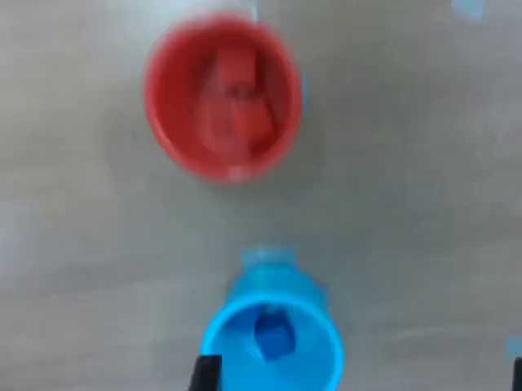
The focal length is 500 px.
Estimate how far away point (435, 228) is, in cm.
39.3
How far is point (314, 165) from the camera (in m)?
0.383
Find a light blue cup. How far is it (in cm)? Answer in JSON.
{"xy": [307, 362], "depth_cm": 40.0}
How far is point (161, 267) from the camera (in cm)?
41.4
